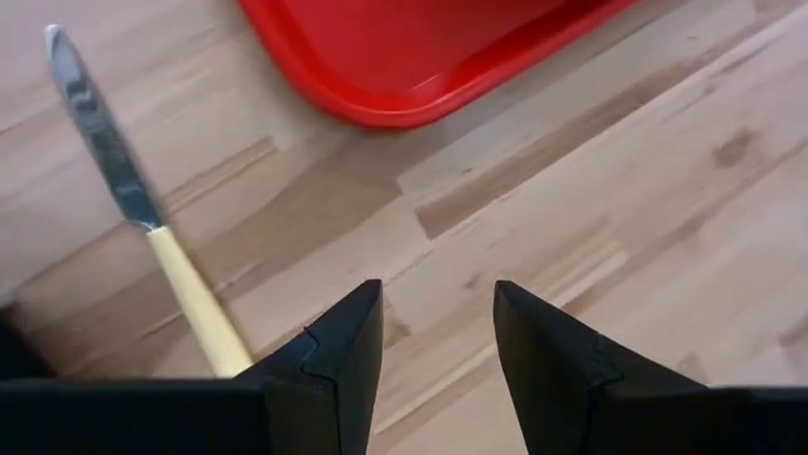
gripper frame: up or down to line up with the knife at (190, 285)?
It's down in the gripper's frame.

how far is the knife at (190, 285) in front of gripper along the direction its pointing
The knife at (190, 285) is 0.101 m ahead.

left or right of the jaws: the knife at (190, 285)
Left, no doubt.

